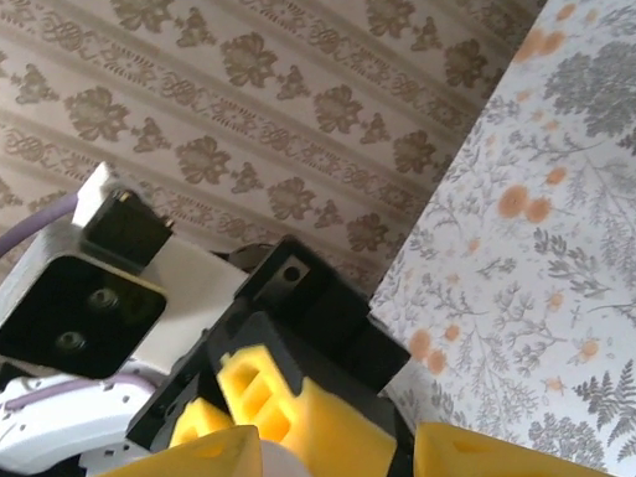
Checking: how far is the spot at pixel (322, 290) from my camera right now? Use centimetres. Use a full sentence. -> The spot at pixel (322, 290) has a depth from the camera of 18.5 cm.
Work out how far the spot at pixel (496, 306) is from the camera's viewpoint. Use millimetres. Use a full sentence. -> In this image, the depth of the spot at pixel (496, 306) is roughly 506 mm.
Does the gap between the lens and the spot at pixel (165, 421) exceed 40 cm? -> Nope.
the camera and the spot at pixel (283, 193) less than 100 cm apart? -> Yep.
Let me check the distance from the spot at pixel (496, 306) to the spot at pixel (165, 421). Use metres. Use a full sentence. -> The estimated distance from the spot at pixel (165, 421) to the spot at pixel (496, 306) is 0.412 m.
